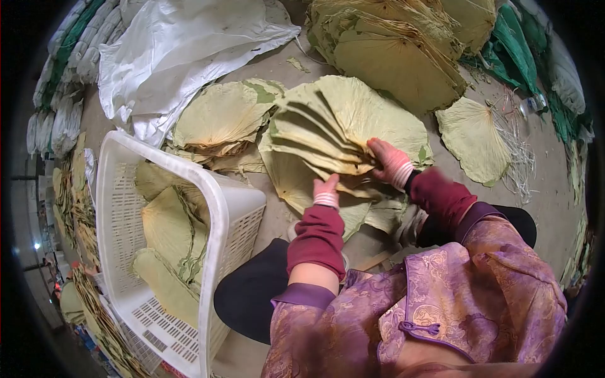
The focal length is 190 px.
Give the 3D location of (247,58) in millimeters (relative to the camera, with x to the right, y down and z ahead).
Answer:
(-252, -547, 668)

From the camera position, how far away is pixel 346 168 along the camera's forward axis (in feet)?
1.64

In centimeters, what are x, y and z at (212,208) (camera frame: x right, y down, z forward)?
(-15.1, 3.4, 28.6)

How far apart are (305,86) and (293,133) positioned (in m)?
0.15

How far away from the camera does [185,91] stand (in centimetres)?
65.5

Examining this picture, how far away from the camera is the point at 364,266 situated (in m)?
0.62

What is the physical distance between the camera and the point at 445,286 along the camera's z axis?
6.48 inches

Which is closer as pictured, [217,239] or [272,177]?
[217,239]

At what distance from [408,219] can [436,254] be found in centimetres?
44.2

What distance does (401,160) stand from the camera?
0.44 m

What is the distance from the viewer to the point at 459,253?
203mm

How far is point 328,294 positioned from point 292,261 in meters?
0.10

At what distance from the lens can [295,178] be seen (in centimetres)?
63.5

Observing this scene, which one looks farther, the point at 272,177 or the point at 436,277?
the point at 272,177

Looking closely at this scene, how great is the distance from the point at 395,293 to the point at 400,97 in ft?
2.00

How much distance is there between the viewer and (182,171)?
0.29 metres

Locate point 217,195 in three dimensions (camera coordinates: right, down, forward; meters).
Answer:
(-0.141, 0.014, 0.287)

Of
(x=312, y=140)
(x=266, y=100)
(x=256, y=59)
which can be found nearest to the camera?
(x=312, y=140)

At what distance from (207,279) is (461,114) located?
942 millimetres

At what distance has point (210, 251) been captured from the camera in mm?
288

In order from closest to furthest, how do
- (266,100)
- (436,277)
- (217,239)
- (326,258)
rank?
1. (436,277)
2. (217,239)
3. (326,258)
4. (266,100)

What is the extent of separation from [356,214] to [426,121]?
430 millimetres

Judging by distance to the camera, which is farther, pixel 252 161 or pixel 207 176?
pixel 252 161
